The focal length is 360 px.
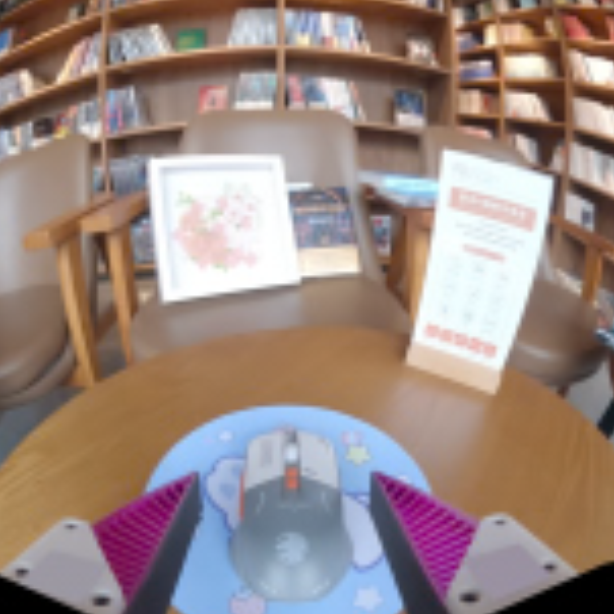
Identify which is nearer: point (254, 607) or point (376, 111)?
point (254, 607)

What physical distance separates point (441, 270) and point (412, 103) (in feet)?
5.74

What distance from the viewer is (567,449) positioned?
0.25m

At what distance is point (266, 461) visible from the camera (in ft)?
0.67

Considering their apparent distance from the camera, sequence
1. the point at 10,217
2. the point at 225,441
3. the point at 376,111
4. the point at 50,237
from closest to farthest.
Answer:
the point at 225,441 < the point at 50,237 < the point at 10,217 < the point at 376,111

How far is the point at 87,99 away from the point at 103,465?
205.5 cm

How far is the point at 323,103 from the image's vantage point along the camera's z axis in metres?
1.50

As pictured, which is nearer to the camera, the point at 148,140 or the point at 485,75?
the point at 148,140

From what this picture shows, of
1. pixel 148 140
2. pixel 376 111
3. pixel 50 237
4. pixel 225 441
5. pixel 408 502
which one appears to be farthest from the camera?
pixel 376 111

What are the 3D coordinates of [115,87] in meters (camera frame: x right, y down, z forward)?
(-0.957, -1.182, 1.374)

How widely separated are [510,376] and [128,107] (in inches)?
71.97

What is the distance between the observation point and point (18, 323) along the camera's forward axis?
0.58 meters

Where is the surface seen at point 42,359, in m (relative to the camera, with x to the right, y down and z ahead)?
(-0.496, 0.086, 0.528)

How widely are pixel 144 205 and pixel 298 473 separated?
2.170 ft

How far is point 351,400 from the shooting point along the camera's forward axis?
307 mm

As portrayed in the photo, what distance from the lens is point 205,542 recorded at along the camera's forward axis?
17.8cm

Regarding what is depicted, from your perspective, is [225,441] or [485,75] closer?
[225,441]

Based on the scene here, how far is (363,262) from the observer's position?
0.82 m

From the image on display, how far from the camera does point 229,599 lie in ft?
0.47

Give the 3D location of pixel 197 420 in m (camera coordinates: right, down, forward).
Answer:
(-0.091, 0.093, 0.274)

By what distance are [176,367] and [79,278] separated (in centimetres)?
43.3

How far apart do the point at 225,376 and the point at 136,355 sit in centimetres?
28.1

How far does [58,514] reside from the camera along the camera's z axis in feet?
0.57
